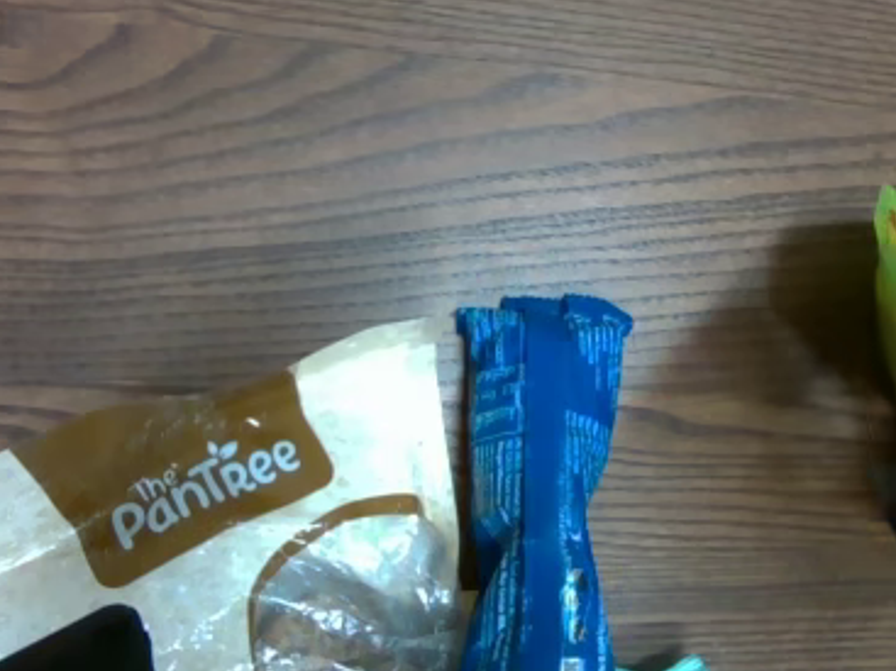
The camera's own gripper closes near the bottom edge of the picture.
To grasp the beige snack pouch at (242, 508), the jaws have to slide left.
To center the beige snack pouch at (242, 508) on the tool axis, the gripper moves 9.0 cm left and 6.3 cm down.
